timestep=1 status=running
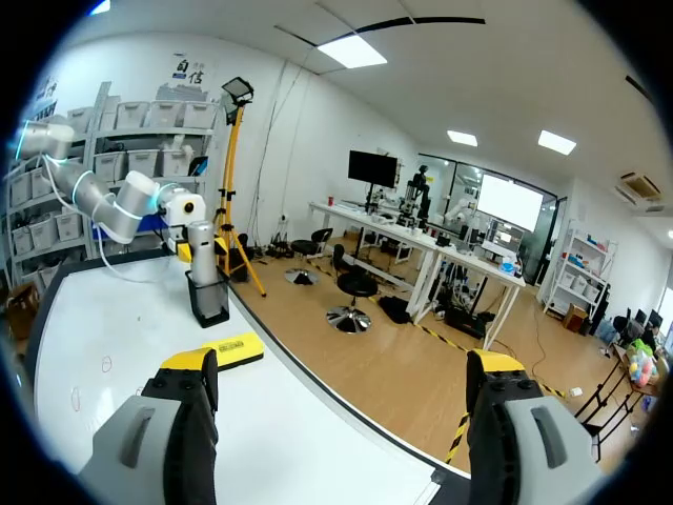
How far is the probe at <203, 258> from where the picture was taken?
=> approximately 0.34 m
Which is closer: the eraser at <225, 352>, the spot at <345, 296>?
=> the eraser at <225, 352>
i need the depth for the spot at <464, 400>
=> approximately 1.07 m
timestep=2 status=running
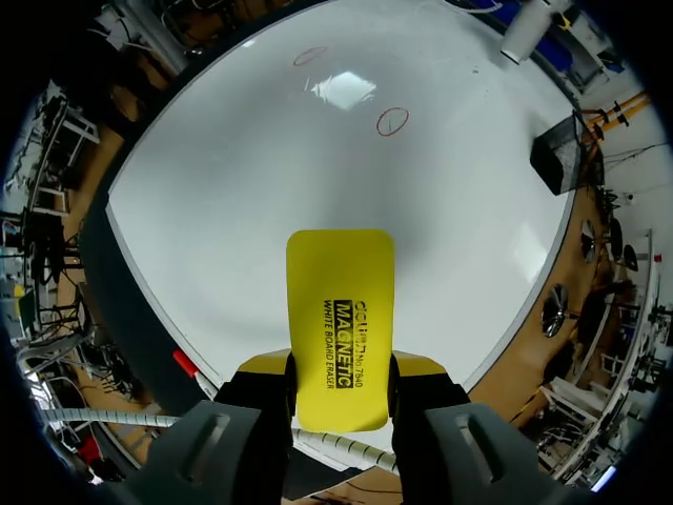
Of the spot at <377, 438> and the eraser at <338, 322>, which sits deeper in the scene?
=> the spot at <377, 438>
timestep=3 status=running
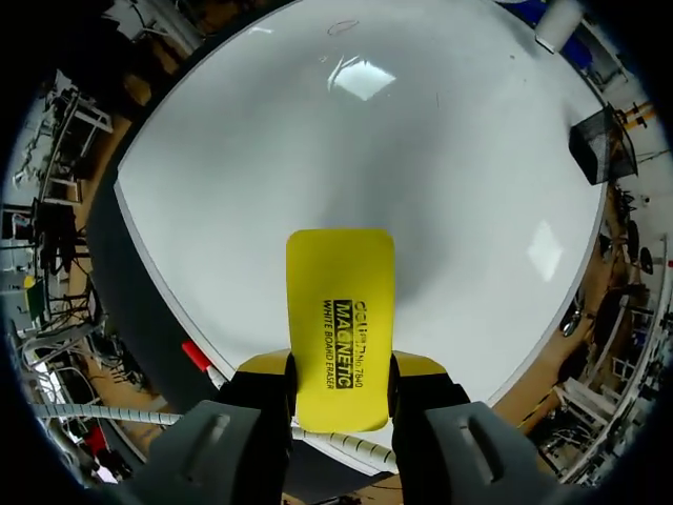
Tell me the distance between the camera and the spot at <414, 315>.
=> approximately 0.17 m
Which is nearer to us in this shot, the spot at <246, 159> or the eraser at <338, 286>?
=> the eraser at <338, 286>
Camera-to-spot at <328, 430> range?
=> approximately 0.09 m
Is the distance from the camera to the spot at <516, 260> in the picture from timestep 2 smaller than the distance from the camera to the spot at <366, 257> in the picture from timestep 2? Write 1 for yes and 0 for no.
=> 0
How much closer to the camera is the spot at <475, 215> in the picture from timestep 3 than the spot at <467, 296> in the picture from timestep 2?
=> 0.04 m
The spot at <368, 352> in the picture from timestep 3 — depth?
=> approximately 0.09 m
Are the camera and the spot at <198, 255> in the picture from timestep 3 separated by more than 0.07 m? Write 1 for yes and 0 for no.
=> 1
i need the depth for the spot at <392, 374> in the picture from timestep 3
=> approximately 0.09 m
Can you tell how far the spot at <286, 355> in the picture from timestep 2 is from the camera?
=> approximately 0.09 m
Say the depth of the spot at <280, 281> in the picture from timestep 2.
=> approximately 0.20 m
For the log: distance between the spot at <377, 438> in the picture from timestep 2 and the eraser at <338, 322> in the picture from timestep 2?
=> approximately 0.22 m
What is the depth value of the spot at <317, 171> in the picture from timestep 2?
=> approximately 0.20 m
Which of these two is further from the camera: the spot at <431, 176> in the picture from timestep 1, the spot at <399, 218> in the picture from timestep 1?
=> the spot at <431, 176> in the picture from timestep 1
